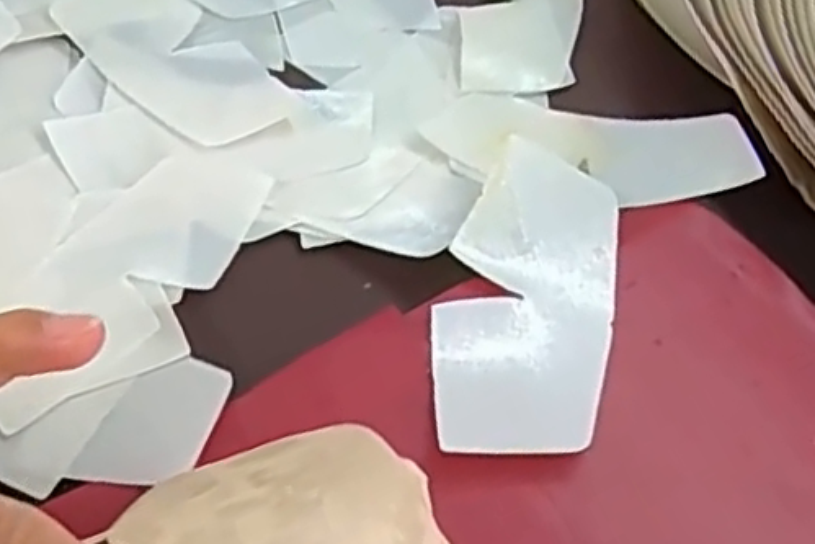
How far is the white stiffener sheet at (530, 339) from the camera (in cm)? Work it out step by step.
Endpoints: (526, 139), (508, 453)
Physical size ≈ 10.9 cm
Size in the image = √((526 - 508)² + (453 - 139)²) = 315 px
Focal length ≈ 950 px
Distance = focal length × physical size / size in the image = 950 × 10.9 / 315 = 32.9 cm
